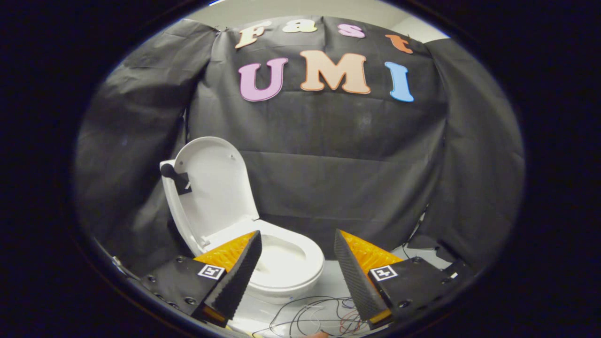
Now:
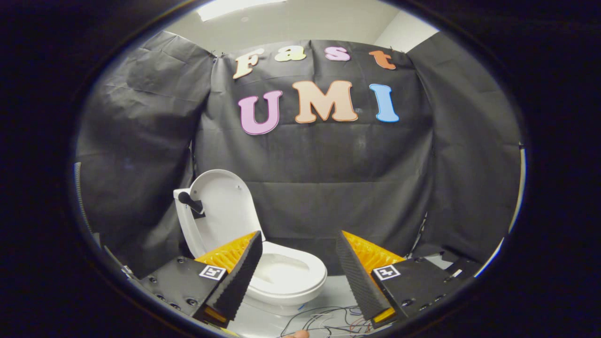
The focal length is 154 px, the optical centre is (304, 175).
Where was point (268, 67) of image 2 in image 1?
[275, 37]
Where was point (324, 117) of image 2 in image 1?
[333, 86]
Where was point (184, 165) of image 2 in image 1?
[176, 136]
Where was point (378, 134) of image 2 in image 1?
[390, 111]
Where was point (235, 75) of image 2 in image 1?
[237, 45]
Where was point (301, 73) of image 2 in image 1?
[310, 43]
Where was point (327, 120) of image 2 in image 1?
[337, 90]
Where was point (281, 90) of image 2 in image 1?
[286, 58]
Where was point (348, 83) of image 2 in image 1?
[362, 57]
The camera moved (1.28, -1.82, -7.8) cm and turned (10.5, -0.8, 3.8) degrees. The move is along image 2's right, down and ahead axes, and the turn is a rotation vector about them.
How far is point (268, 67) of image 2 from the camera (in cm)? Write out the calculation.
Same point in image 1: (275, 37)
Lens distortion: too large to triangulate
Depth ≈ 76.7 cm
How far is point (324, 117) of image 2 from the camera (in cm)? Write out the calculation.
Same point in image 1: (333, 86)
Lens distortion: too large to triangulate
Depth ≈ 76.2 cm
